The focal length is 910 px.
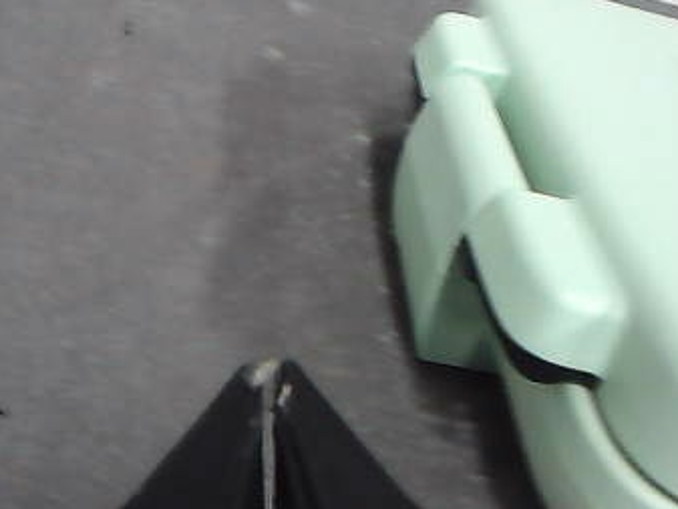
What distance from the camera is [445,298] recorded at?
291 mm

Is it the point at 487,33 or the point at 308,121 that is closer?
the point at 487,33

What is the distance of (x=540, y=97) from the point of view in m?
0.307

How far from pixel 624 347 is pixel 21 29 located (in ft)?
0.978

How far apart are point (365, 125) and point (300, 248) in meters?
0.110

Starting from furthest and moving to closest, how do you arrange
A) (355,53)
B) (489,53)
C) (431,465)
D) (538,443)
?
(355,53)
(489,53)
(431,465)
(538,443)

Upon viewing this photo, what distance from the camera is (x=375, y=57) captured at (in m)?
0.492

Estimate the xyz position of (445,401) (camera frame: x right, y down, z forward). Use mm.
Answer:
(34, 47, 303)

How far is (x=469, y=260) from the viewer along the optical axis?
0.877 feet

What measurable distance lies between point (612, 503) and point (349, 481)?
153mm

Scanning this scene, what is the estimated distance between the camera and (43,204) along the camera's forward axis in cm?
31.3

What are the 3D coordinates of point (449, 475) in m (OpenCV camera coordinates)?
(0.032, 0.065, 0.280)

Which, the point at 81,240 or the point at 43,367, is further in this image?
the point at 81,240

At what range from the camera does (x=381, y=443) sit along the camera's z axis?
28.0cm

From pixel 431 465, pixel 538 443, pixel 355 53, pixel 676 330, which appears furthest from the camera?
pixel 355 53

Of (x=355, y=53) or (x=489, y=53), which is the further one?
(x=355, y=53)

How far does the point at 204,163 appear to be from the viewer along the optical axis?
1.192 ft

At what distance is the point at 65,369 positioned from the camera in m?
0.262

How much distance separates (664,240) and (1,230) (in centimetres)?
20.2

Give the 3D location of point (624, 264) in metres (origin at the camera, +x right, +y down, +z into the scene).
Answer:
(0.072, 0.002, 0.239)

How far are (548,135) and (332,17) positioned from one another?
0.848ft

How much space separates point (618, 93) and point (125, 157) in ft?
0.596

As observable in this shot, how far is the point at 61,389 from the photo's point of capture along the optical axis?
10.06 inches
